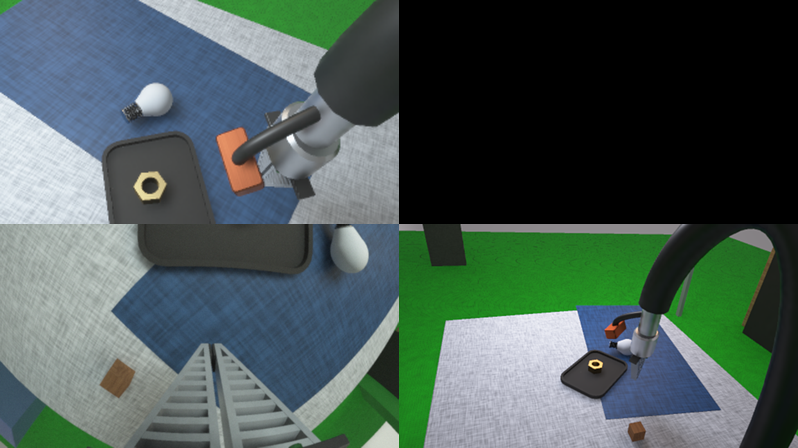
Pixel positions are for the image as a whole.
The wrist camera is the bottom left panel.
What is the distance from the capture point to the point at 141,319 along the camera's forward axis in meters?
0.185

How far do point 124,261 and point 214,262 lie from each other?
9.2 centimetres

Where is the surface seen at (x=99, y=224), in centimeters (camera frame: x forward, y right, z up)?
(14.3, -10.8, 12.0)

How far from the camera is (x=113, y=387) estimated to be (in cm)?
18.3

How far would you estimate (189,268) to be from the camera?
0.170 metres

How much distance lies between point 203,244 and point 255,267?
5.8 centimetres

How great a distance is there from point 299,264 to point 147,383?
0.237 metres

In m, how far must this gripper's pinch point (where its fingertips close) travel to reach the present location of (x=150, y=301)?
0.092

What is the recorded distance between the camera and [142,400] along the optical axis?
227mm

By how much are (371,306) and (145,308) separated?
0.355 metres

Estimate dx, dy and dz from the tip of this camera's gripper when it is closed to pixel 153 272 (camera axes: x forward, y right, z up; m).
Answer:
(0.041, -0.054, 0.076)

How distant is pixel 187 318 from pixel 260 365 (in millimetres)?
111

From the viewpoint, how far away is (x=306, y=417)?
27.7cm

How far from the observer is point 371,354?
243 millimetres

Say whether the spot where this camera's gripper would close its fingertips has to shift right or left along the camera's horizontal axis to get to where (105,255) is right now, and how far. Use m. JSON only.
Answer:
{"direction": "left", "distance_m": 0.108}

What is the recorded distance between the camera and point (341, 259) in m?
0.142

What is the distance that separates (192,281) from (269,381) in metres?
0.168

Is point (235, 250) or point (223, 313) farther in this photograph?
point (223, 313)

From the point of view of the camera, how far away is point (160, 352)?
0.201m

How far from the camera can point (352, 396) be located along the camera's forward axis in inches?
49.34

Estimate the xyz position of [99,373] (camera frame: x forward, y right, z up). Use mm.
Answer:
(208, -134, -50)

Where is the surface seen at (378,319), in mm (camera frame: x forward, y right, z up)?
(212, 339, 31)

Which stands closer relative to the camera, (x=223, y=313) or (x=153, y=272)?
(x=153, y=272)
